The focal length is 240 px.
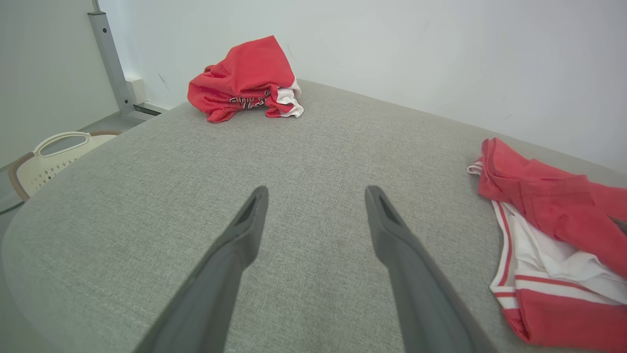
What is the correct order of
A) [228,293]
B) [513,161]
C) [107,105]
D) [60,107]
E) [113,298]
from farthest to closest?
[107,105] → [60,107] → [513,161] → [113,298] → [228,293]

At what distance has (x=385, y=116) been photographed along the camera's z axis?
0.38 meters

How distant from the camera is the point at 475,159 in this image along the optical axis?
1.021 feet

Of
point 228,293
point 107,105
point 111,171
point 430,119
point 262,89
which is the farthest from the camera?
point 107,105

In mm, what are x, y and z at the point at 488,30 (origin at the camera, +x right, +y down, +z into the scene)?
(383, -340, 491)

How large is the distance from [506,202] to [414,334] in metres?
0.25

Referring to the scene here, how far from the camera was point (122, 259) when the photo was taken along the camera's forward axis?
0.579ft

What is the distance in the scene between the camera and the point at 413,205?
0.768 ft

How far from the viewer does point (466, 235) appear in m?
0.21

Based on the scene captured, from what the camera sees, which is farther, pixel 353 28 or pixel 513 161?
pixel 353 28

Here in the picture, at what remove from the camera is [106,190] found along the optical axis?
8.54 inches

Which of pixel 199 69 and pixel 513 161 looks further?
pixel 199 69

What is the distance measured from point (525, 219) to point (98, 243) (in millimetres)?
379

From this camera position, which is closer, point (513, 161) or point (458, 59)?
point (513, 161)

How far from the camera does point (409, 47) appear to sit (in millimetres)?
551

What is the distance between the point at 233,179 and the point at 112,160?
0.14 metres

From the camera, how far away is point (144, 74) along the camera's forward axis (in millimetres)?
805

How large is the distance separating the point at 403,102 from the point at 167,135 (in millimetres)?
557

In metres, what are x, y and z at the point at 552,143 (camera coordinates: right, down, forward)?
(0.604, -0.109, 0.565)

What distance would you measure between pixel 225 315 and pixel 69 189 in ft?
0.85

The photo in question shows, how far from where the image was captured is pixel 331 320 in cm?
16.2

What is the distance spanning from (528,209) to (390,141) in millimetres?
164

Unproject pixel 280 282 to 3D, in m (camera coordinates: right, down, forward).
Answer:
(-0.024, 0.071, 0.176)
